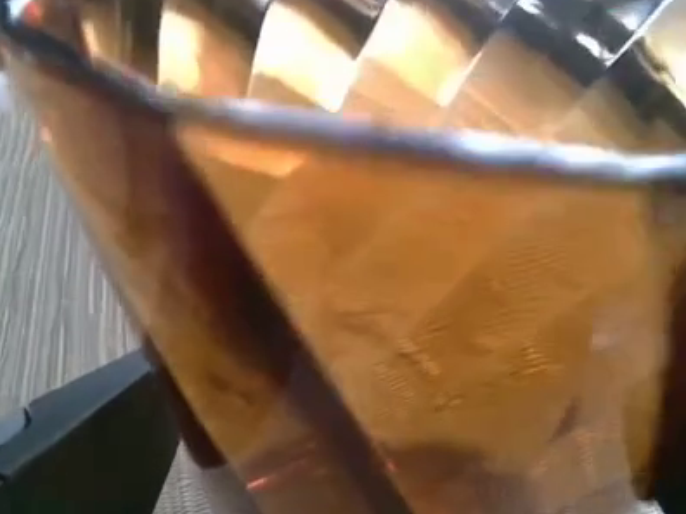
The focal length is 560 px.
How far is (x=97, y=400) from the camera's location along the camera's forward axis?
0.077 m

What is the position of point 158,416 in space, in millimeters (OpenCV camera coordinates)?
(-30, 26, 93)

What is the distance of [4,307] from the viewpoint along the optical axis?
0.617 feet

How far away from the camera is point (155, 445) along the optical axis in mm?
91

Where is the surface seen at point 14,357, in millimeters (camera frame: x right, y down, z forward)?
(-99, 30, 170)

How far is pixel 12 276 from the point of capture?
20.2 centimetres

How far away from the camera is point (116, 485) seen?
0.079 meters

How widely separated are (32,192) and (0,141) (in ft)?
0.226

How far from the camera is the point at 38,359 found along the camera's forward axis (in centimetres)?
17.0

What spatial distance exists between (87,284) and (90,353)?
36mm

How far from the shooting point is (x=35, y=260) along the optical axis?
0.210m

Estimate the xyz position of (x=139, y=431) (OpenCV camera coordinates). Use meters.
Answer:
(-0.031, 0.026, 0.085)

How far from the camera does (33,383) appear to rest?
16.2 cm

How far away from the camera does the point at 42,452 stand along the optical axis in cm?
6.3
